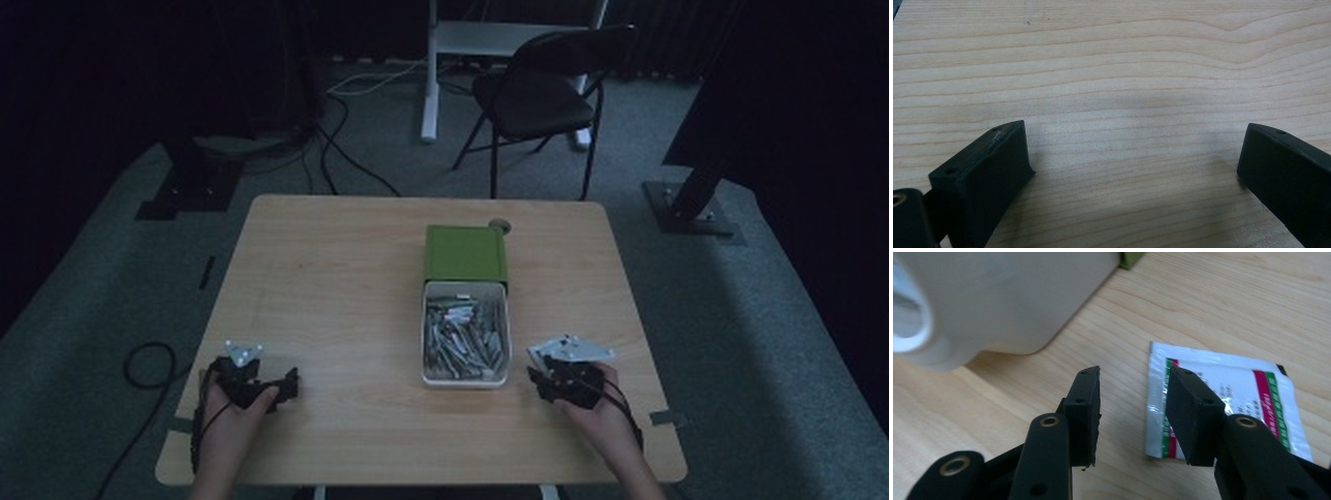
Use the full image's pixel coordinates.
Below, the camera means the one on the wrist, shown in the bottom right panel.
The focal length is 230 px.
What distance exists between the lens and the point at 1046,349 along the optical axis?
14.5 cm

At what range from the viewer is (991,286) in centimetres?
8.7

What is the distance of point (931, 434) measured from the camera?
118 mm

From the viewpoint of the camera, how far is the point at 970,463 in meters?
0.06

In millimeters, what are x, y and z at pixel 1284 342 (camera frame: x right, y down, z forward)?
(117, -22, 150)

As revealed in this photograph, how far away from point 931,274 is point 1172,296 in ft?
0.48

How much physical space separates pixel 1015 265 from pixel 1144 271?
11.7 centimetres

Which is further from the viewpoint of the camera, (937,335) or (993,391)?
(993,391)

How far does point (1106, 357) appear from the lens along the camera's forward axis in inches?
5.60

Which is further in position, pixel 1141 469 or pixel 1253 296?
pixel 1253 296

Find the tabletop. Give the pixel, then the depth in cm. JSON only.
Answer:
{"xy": [1223, 309], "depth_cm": 16.3}

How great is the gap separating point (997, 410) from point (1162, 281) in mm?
149

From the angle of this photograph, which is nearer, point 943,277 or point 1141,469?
point 943,277

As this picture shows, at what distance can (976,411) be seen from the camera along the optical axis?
125 mm

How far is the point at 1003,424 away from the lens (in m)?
0.12

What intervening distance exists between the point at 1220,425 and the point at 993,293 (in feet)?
0.32

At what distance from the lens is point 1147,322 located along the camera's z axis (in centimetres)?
15.6

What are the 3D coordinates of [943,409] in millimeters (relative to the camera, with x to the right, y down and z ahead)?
(-94, 19, 125)
